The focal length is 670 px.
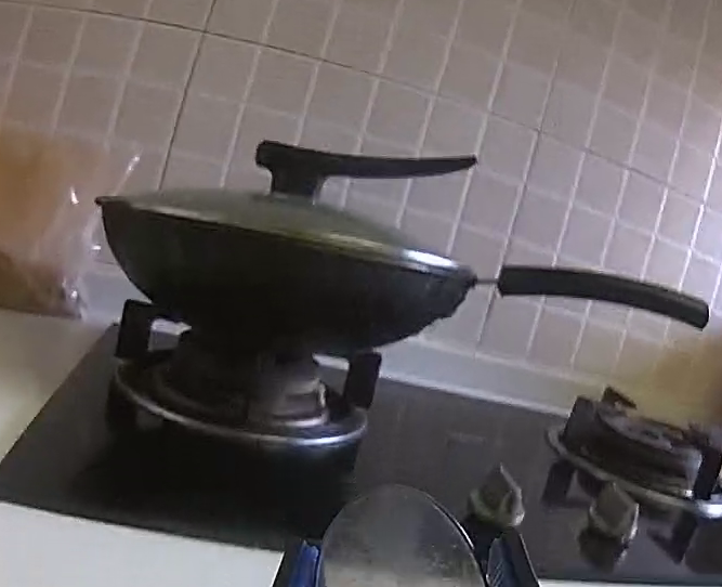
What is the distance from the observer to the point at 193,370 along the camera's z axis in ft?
1.72

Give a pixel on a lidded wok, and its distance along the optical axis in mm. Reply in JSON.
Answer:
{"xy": [290, 273], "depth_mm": 427}

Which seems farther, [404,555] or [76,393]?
[76,393]

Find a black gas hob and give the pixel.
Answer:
(409, 479)

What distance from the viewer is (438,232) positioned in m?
0.85

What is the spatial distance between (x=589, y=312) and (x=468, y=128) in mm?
314

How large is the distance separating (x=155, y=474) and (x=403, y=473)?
191mm

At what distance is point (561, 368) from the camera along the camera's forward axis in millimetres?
920

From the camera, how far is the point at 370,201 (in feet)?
2.73

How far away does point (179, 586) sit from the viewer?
0.905 ft

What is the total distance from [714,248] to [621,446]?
49.0cm

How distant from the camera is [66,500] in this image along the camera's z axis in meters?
0.32

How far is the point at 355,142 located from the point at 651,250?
0.46 metres

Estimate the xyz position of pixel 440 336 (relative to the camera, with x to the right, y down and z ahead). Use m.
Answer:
(0.104, 0.056, 0.878)

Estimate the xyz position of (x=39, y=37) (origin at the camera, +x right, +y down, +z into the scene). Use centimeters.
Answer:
(-39.8, -33.0, 71.8)

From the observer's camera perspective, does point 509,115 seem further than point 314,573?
Yes

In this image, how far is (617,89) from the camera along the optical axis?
870 mm

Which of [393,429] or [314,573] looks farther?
[393,429]

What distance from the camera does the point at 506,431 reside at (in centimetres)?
67.5
